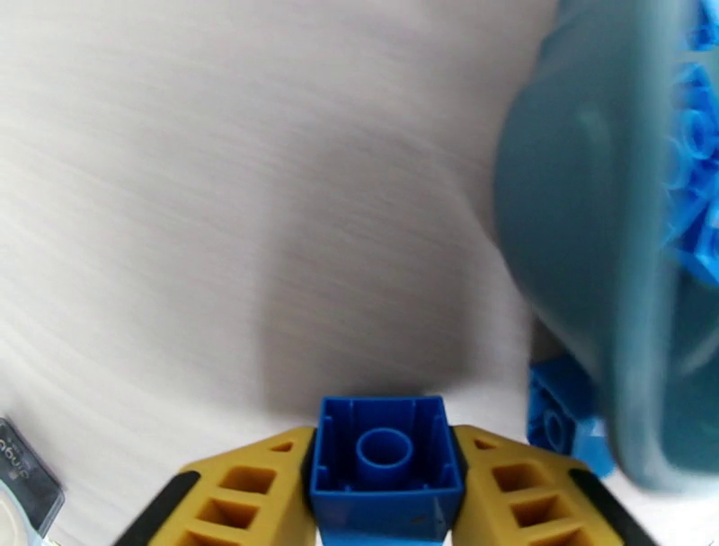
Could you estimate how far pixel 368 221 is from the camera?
9.0cm

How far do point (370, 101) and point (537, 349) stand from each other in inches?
3.26

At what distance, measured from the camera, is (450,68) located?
8.2 cm

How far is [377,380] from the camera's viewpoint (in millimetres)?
100

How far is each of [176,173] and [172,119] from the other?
1.4 centimetres

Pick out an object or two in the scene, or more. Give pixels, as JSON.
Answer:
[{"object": "blue brick", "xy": [386, 490]}]

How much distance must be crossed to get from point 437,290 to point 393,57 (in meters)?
0.06

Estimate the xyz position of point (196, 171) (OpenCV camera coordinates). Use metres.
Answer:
(-0.042, -0.023, 0.083)

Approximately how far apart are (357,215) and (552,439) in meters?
0.08

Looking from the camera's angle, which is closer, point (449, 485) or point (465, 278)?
point (449, 485)

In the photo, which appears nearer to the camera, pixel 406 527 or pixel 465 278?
pixel 406 527

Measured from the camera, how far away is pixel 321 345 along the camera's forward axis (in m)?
0.10

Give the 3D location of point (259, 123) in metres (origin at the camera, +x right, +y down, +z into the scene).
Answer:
(-0.026, -0.034, 0.082)

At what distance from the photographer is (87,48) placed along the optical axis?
0.07 metres

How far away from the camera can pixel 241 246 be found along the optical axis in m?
0.09

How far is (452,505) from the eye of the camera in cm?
6.6

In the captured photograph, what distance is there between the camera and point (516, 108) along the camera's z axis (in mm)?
78
